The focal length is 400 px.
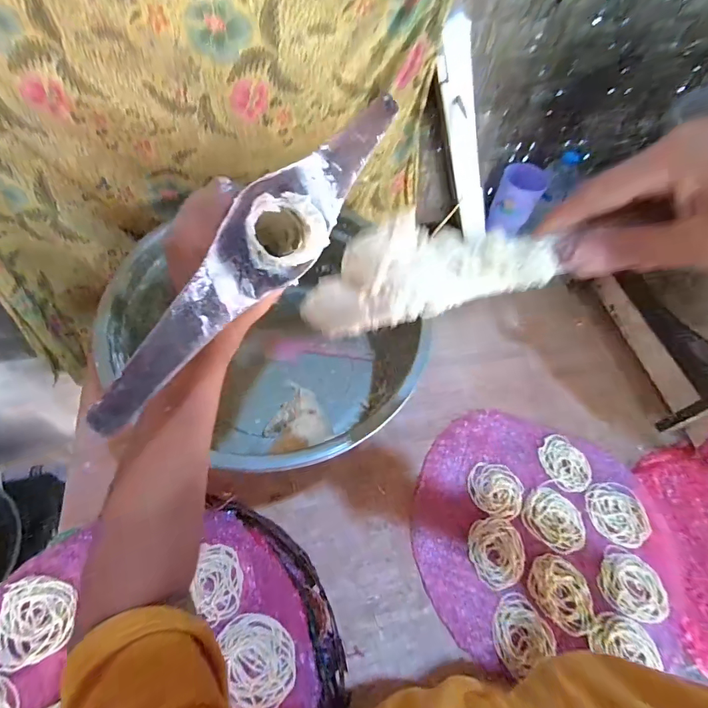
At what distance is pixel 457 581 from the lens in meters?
0.528

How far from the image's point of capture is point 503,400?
665 millimetres

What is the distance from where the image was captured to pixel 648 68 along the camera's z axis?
0.754m

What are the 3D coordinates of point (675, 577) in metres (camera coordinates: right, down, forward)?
(0.415, 0.288, 0.547)

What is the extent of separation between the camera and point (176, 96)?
0.479 m

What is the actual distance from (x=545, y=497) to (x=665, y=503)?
17.3 centimetres

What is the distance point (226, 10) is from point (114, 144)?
228 mm

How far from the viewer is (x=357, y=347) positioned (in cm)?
70.6

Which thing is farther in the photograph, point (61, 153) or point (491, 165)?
point (491, 165)

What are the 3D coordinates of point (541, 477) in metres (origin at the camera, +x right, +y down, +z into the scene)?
(0.270, 0.177, 0.597)

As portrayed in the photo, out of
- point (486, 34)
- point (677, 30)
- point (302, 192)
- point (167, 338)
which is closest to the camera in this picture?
point (167, 338)

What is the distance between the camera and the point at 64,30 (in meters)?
0.398

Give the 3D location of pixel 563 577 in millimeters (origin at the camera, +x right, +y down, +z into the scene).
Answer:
(269, 286, 539)

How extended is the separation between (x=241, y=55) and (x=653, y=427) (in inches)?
31.32

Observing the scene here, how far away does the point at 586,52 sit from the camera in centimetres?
69.2

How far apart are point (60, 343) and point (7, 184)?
342mm

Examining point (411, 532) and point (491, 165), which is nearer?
point (411, 532)

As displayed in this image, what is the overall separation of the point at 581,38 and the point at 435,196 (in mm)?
355

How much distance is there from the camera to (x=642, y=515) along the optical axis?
57.4 cm

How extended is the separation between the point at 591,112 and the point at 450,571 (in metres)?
0.886

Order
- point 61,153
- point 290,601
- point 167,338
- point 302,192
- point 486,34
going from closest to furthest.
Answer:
1. point 167,338
2. point 302,192
3. point 290,601
4. point 61,153
5. point 486,34

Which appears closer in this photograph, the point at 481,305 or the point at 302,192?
the point at 302,192

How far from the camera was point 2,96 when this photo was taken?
432 millimetres
